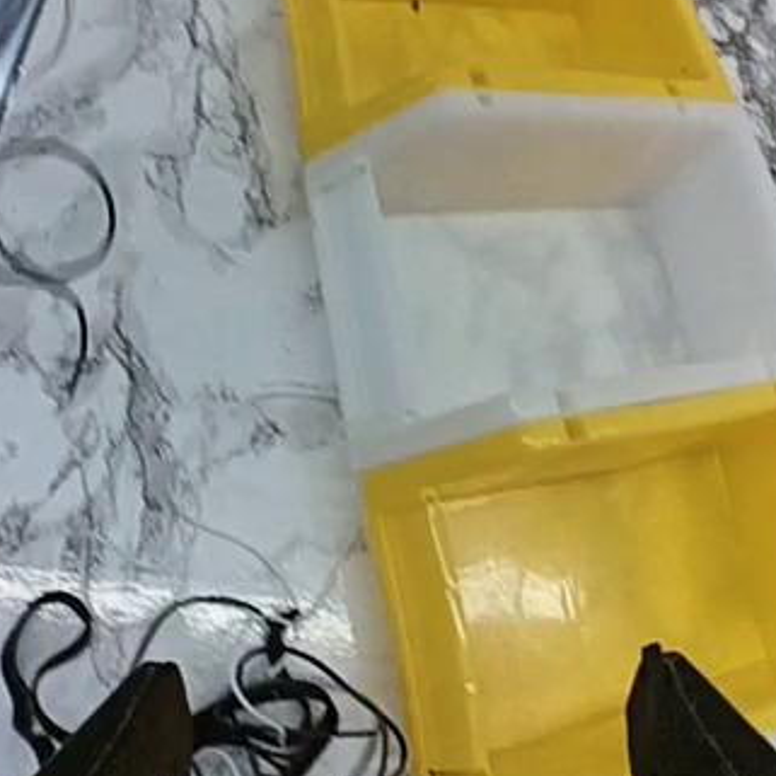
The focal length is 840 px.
Is the yellow bin at (702,525) neither left of the centre nor in the exact middle of the photo?
Answer:
Yes.
If the camera rolled a full turn around its lens axis, which side of the image would the white bin at (535,255) be on, left or right?
Answer:
Right.
